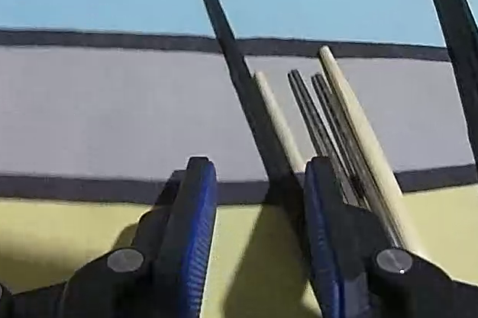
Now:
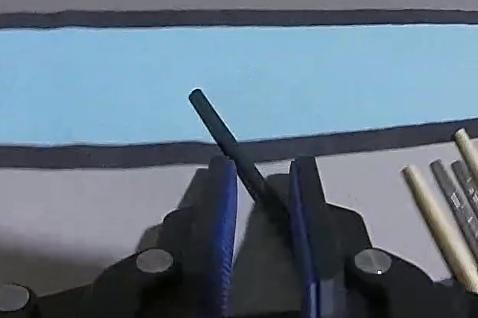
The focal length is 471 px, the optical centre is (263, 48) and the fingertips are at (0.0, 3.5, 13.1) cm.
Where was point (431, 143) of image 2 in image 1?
[294, 56]
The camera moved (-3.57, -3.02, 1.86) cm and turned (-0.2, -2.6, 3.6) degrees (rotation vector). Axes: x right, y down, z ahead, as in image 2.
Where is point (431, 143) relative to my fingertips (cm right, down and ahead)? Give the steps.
Same point in image 1: (294, 56)
Lens distortion: too large to triangulate
Depth by eye ≈ 14.5 cm
Right of the camera ≈ 5.5 cm
Down from the camera ≈ 3.1 cm
From the fingertips = (right, down, depth) − fingertips = (5.5, 3.1, 14.5) − (0.0, 3.5, 13.1) = (5.5, -0.4, 1.4) cm
If I closed now, would that point be between the fingertips? no
